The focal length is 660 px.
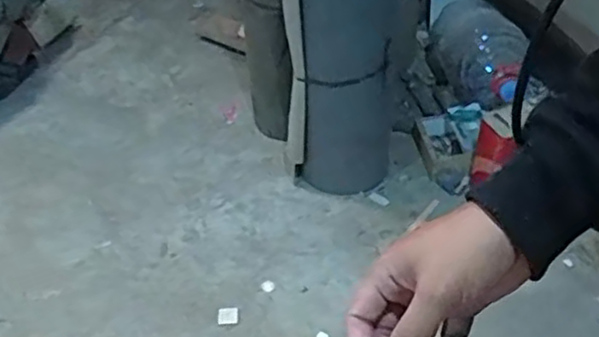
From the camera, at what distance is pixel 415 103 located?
6.651ft

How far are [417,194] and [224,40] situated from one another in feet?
3.22

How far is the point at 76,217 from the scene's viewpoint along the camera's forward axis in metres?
1.83

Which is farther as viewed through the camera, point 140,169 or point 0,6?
point 0,6

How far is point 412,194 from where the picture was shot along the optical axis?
1.81 meters

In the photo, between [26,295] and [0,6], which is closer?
[26,295]

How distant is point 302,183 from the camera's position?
5.945ft

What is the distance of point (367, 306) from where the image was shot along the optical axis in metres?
0.42

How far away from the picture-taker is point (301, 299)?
153.2 cm

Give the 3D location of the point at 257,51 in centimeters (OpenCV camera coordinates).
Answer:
(-11.4, -31.8, 181.5)

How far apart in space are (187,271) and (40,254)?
414mm

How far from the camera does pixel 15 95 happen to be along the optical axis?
2300 mm

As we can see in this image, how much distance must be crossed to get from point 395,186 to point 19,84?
1386 millimetres

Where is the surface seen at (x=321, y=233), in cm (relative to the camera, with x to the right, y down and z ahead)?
(5.5, 16.4, 165.6)

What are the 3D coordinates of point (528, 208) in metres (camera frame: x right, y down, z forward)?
(0.134, 0.023, 0.381)

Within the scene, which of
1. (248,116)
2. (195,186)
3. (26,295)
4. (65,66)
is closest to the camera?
(26,295)

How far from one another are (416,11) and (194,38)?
80.6 cm

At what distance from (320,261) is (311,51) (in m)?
0.50

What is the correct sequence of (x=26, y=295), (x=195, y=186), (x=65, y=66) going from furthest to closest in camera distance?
1. (x=65, y=66)
2. (x=195, y=186)
3. (x=26, y=295)

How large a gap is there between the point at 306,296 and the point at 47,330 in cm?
61.3

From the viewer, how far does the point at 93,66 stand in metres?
2.44

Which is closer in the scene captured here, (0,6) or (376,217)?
(376,217)

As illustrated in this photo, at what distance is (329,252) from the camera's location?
1624 millimetres
